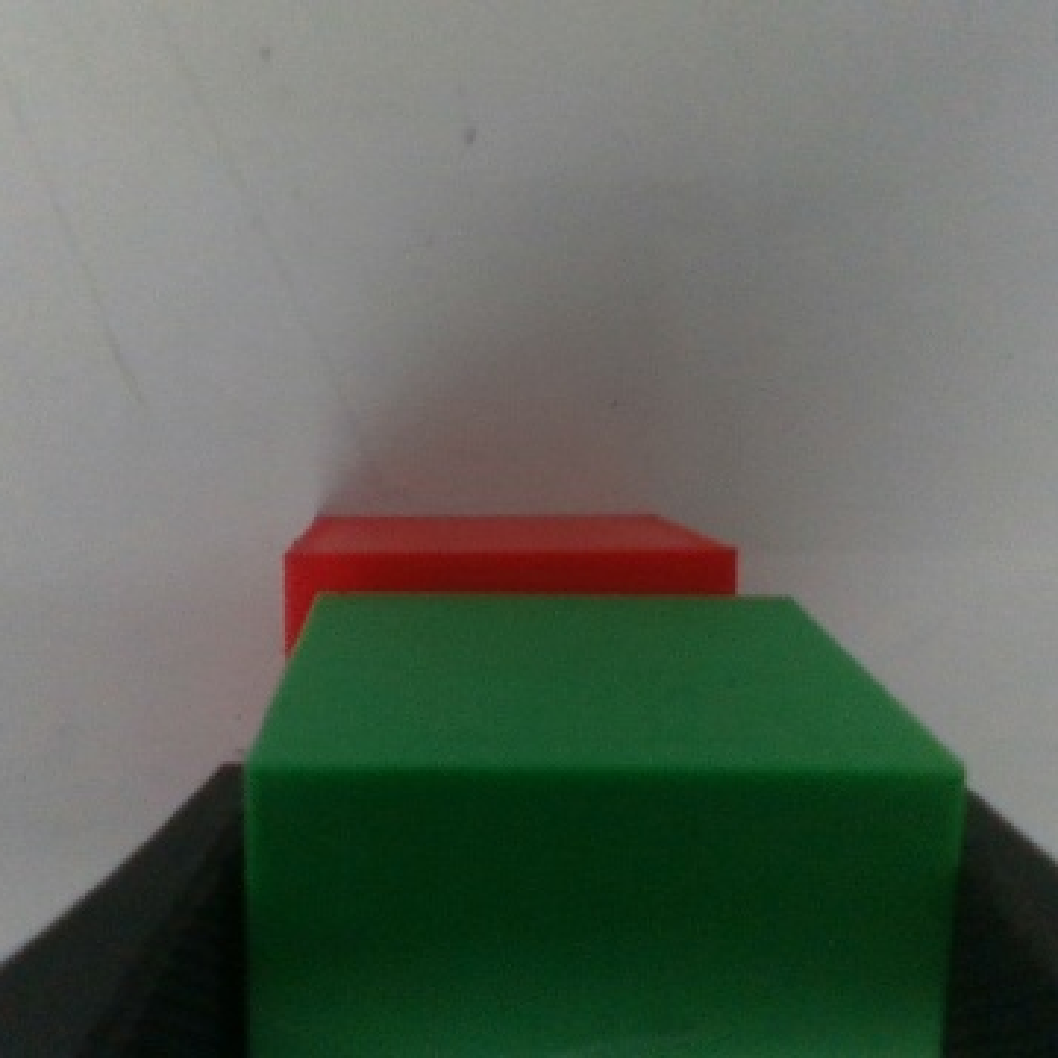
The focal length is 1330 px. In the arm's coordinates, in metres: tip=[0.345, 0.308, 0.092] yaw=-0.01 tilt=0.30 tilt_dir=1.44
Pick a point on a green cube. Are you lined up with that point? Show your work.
Green cube: pixel (603, 803)
Spot straight below the gripper: (571, 880)
Gap right in the picture: about 0.000 m
Gap up in the picture: about 0.012 m
Picture right, in the arm's axes = (cos(yaw), sin(yaw)) = (cos(-0.01), sin(-0.01)) = (1.000, -0.010)
Picture up, in the arm's axes = (-sin(yaw), cos(yaw)) = (0.010, 1.000)
Move = gap right * picture right + gap up * picture up = 0.000 * (1.000, -0.010) + 0.012 * (0.010, 1.000) = (0.000, 0.012) m
Goal = tip + move = (0.345, 0.308) + (0.000, 0.012) = (0.345, 0.320) m
Length of the move = sqrt(0.000^2 + 0.012^2) = 0.012 m
Lined up (within 0.02 m)? 0.012 < 0.02, so yes
